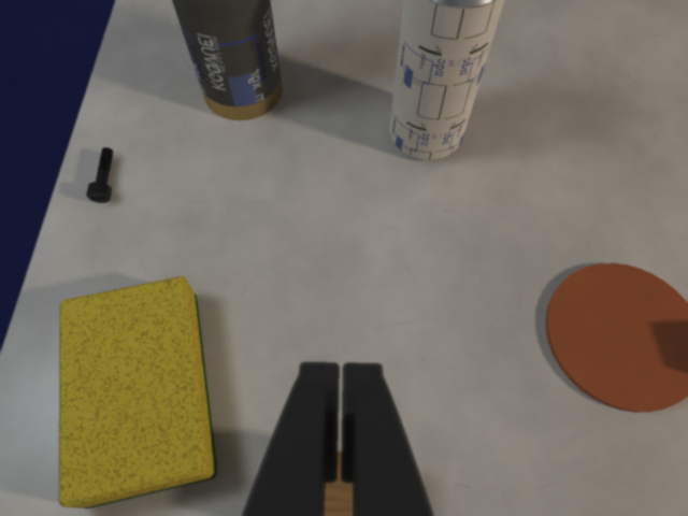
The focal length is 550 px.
how far to the sponge @ (132, 395) from the fingertips
(in inches)
Answer: Looks like 8 inches.
For alignment with the can @ (439, 72), what lateral step should the arm take? (in inches)
Answer: Should be 2 inches to the right.
How far do I shift left or right to line up with the coaster @ (620, 337)? (in inches)
Answer: Roughly 6 inches to the right.
Which is closer to the gripper's jaws: the surface at (371, 227), or the surface at (561, 169)?
Answer: Nearer: the surface at (371, 227)
tool tip to the surface at (264, 420), in tool frame
(in inches)
Answer: To get to the surface at (264, 420): 2 inches to the left, 5 inches down and 6 inches forward.
how much further does the gripper need to advance to be level with the can @ (439, 72)
(in inches)
Answer: Close to 9 inches.
